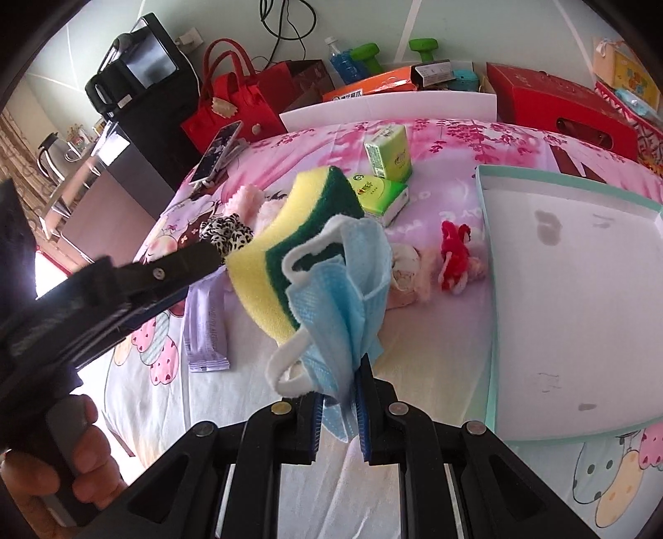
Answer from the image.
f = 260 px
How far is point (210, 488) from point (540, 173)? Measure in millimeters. Approximately 316 mm
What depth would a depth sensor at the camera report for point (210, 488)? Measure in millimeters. Approximately 47 mm
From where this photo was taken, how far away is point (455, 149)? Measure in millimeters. Approximately 257 mm
